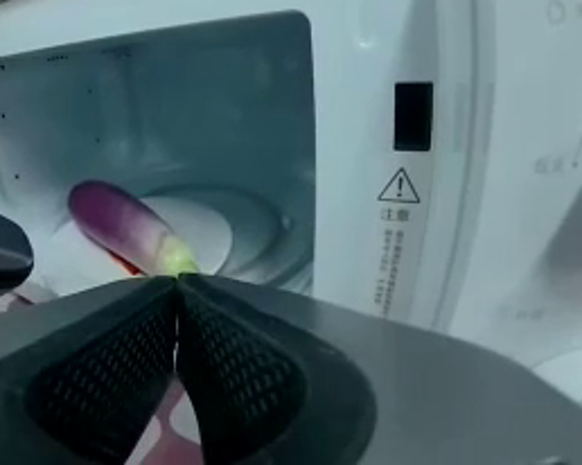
Find out if the spot at column 109, row 396 is farther than 4 cm from the camera

yes

Depth of the spot at column 233, row 346 from the viewer? Round it. Use a full sentence.

In this image, the depth of the spot at column 233, row 346 is roughly 9 cm.

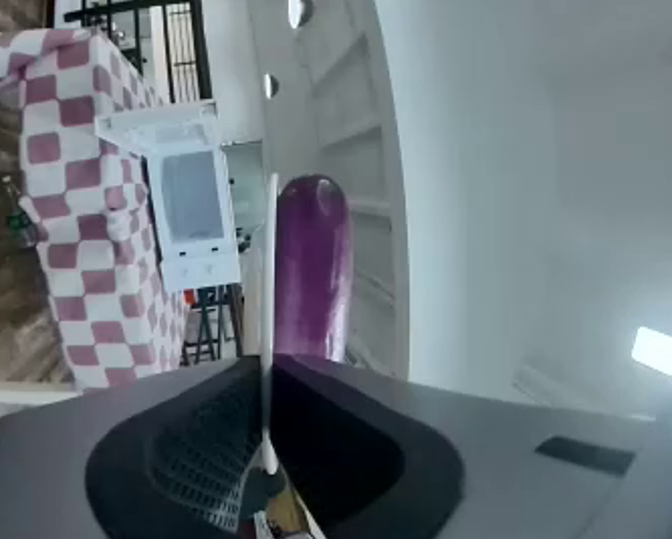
Find out if the spot at column 432, row 259 is farther than 400 cm from the camera

no

Depth of the spot at column 515, row 5 from the viewer? Round it. Use a full sentence.

In this image, the depth of the spot at column 515, row 5 is roughly 196 cm.

